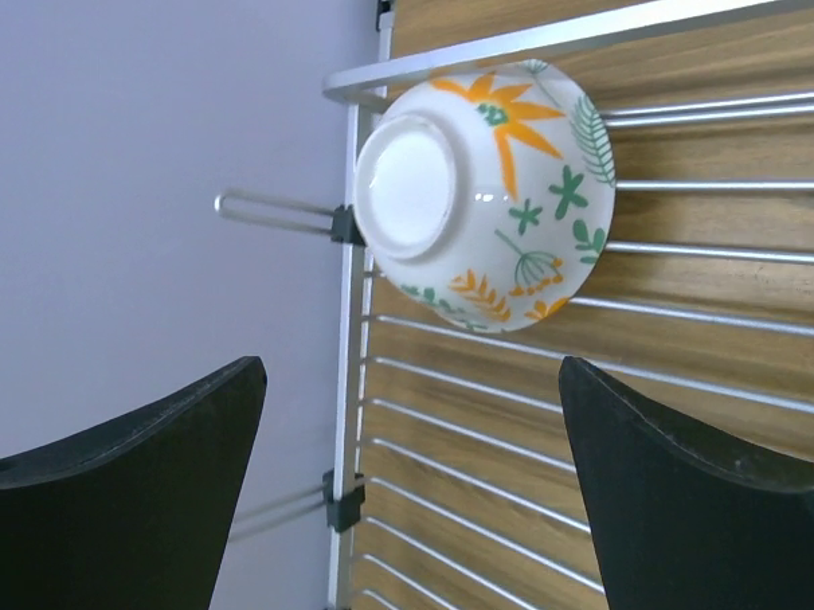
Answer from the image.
Question: How far is the leaf-patterned bowl @ (485, 171) beyond where the jaws currently end, along the gripper axis?
A. 70mm B. 36mm
Answer: A

Question: How far do I need to slide sideways to line up with the leaf-patterned bowl @ (485, 171)?
A. 24mm right B. 24mm left
Answer: A

Question: how far left-right is the dish rack @ (739, 0) relative to the hand
A. 84mm left B. 84mm right
Answer: B

Question: What is the forward (approach-axis) distance from the jaw tips to the dish rack @ (739, 0)?
A. 61mm B. 37mm C. 23mm D. 100mm
Answer: A

